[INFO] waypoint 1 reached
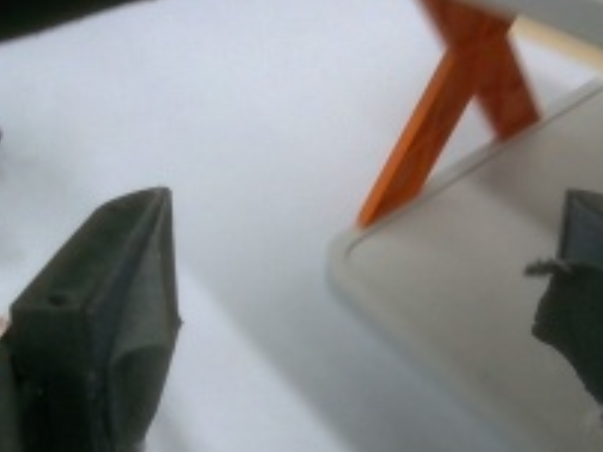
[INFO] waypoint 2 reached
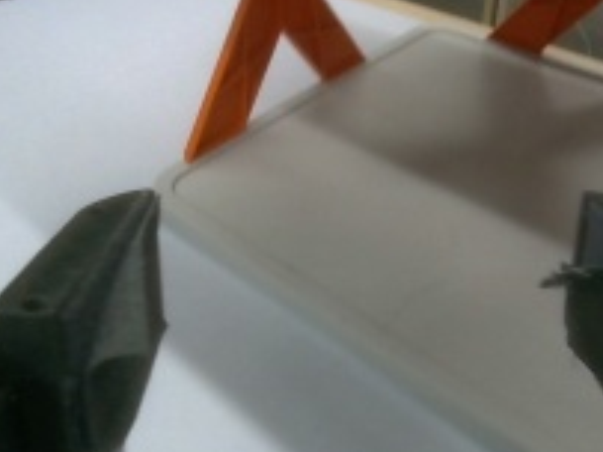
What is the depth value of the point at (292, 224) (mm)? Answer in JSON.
{"value_mm": 302}
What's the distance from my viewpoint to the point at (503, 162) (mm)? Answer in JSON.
{"value_mm": 333}
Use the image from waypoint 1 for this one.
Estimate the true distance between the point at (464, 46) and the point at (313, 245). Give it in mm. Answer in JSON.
{"value_mm": 120}
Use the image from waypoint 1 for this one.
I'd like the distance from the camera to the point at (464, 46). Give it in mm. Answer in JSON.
{"value_mm": 291}
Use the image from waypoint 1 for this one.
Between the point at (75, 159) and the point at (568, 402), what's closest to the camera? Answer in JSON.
{"value": "point at (568, 402)"}
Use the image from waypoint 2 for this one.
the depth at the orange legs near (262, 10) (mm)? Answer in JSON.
{"value_mm": 324}
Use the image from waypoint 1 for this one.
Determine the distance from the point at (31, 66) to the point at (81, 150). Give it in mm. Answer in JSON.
{"value_mm": 117}
